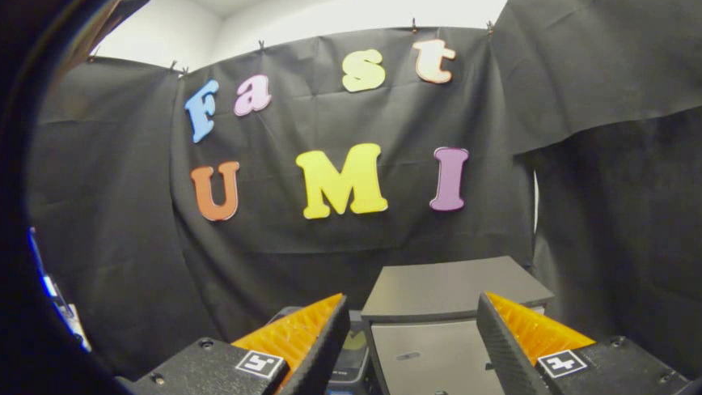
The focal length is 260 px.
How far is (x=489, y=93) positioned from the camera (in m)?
0.95

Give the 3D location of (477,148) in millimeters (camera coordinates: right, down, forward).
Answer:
(518, -239, 977)

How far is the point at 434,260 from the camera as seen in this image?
1056 millimetres

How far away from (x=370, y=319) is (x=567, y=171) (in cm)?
78.5

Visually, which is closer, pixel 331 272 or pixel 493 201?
pixel 493 201

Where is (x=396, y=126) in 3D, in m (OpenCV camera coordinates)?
(0.179, -0.337, 1.035)

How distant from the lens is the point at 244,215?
119.2 centimetres

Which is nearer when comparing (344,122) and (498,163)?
(498,163)

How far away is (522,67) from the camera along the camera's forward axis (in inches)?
27.04

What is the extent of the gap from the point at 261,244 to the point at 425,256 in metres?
0.77

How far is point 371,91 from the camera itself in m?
1.05

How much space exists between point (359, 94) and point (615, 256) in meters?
1.18

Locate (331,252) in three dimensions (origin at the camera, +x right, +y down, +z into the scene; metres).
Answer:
(-0.091, 0.272, 1.126)

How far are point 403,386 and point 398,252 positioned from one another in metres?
0.68

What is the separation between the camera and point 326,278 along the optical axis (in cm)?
114.4

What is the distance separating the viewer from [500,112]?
3.023ft

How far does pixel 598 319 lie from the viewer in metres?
0.45

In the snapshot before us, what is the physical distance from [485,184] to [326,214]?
68.5 cm

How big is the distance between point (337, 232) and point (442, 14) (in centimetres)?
136.7

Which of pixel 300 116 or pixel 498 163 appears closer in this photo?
pixel 498 163

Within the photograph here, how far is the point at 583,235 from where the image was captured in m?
0.57
